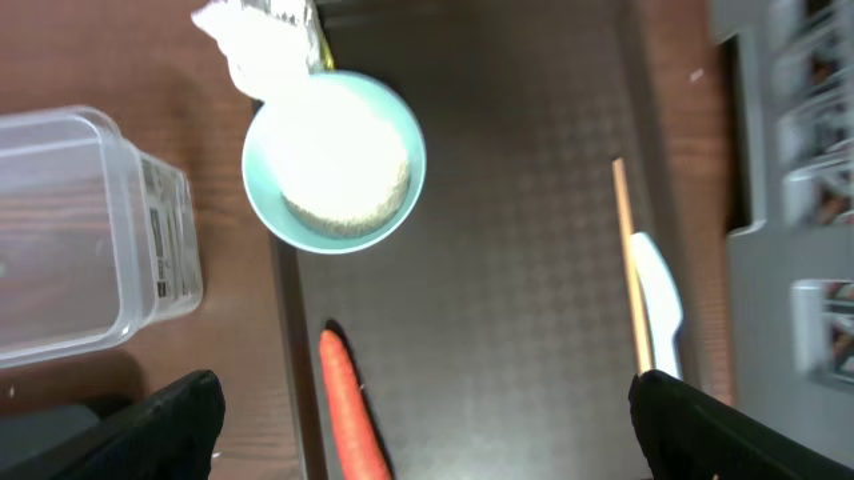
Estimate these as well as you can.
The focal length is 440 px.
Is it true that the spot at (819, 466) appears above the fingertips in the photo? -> No.
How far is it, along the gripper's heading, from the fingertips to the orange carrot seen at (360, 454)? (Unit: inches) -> 5.1 in more.
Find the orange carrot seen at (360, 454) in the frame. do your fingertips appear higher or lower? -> In the frame, the fingertips appear higher than the orange carrot seen at (360, 454).
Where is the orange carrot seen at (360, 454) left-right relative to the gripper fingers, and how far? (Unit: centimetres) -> Should be 4.7 cm to the left.
